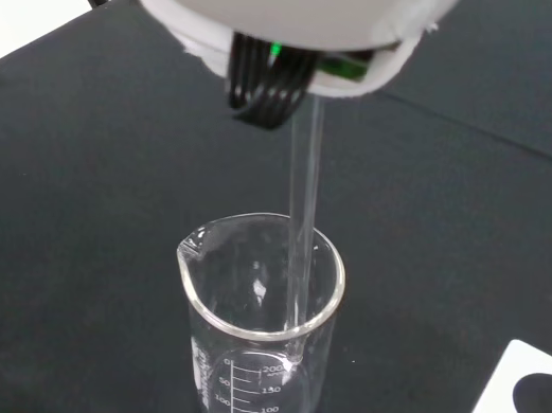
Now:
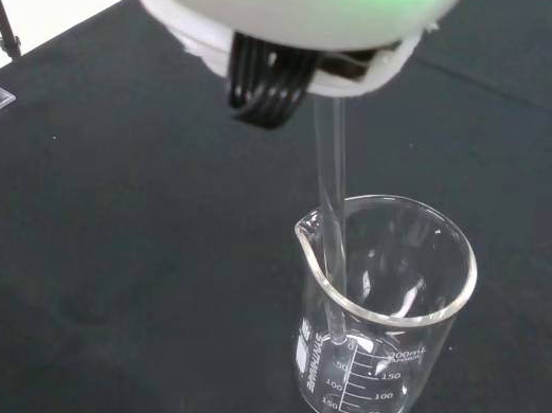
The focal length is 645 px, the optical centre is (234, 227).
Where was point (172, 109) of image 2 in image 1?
[102, 131]
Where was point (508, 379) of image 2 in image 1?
[407, 390]
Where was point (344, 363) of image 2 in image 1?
[226, 378]
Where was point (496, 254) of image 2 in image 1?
[406, 267]
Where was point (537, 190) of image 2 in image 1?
[452, 203]
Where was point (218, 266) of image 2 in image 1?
[133, 285]
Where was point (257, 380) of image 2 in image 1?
[161, 398]
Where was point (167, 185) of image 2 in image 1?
[90, 206]
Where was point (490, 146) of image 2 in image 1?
[409, 161]
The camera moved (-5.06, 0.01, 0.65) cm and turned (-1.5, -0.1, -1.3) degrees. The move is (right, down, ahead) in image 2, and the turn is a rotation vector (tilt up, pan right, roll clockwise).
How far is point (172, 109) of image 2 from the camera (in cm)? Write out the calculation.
In image 1: (102, 131)
Lens distortion: small
With the camera's turn undone = (102, 131) rotated by (1.5, 0.1, 1.3) degrees = (105, 111)
Shift in x = 105 - 172 = -67 px
Pixels from centre = 105 - 234 = -129 px
Depth = (focal length · move right - pixels from centre · move ahead) / shift = (645 · (-5.06) - (-129) · 0.65) / (-67) = (-3263.7 - (-83.85)) / (-67) = -3179.85 / (-67) = 47.5 cm
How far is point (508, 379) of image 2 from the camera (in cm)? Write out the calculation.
In image 1: (407, 390)
Lens distortion: small
With the camera's turn undone = (407, 390) rotated by (1.5, 0.1, 1.3) degrees = (404, 376)
Shift in x = 404 - 508 = -104 px
Pixels from centre = 404 - 234 = 170 px
Depth = (focal length · move right - pixels from centre · move ahead) / shift = (645 · (-5.06) - 170 · 0.65) / (-104) = (-3263.7 - 110.5) / (-104) = -3374.2 / (-104) = 32.4 cm
